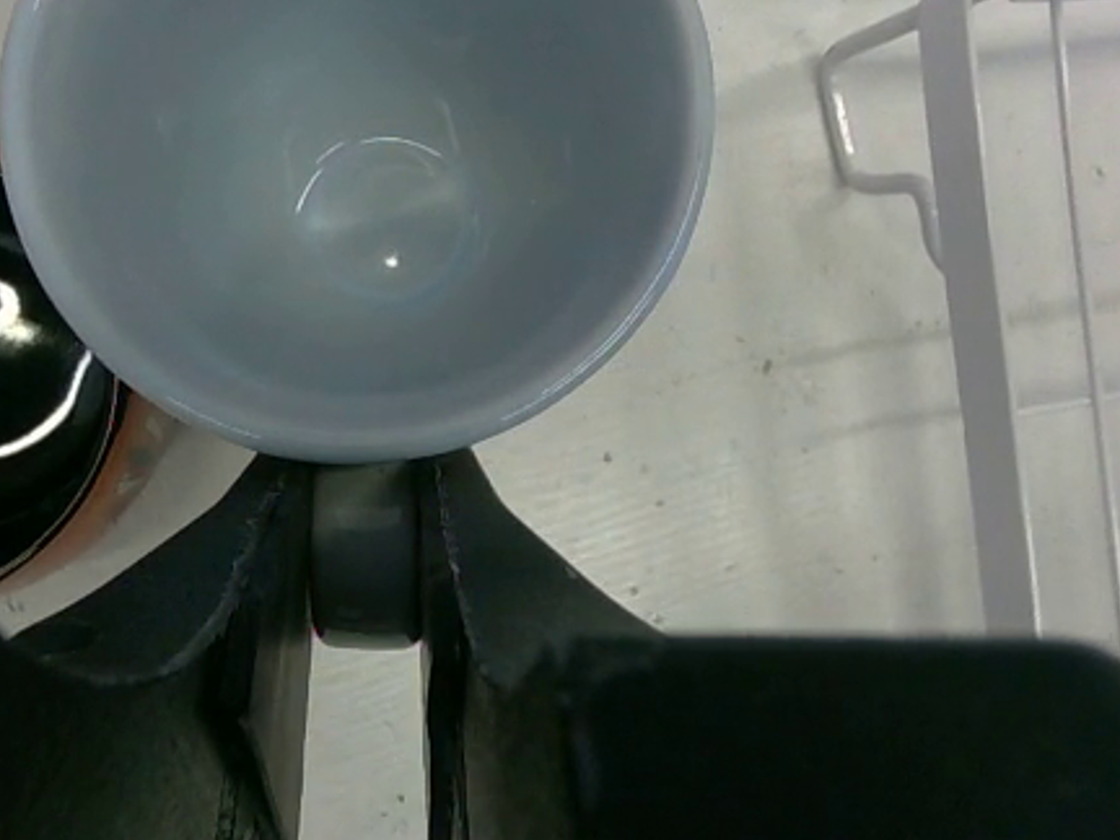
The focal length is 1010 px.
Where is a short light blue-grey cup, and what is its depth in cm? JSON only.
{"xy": [359, 81], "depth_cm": 15.2}
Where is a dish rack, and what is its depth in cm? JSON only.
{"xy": [1095, 361], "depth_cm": 25.1}
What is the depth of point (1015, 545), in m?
0.189
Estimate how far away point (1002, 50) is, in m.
0.247
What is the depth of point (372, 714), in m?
0.221
